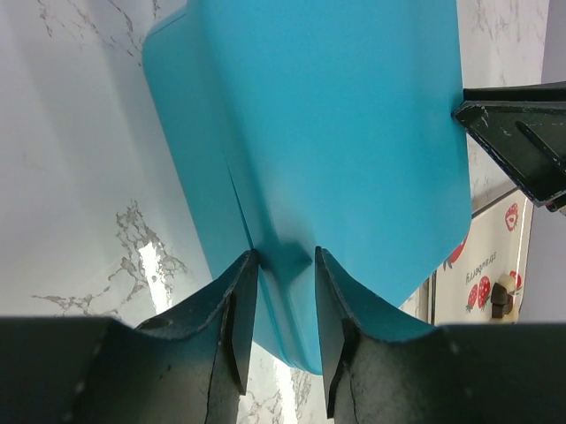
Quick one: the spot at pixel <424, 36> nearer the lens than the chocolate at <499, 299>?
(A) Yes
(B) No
A
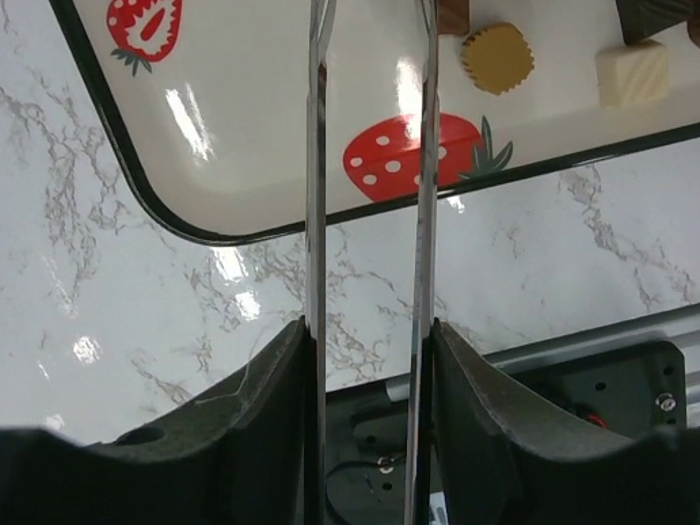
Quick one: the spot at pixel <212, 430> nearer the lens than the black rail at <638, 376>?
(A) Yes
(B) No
A
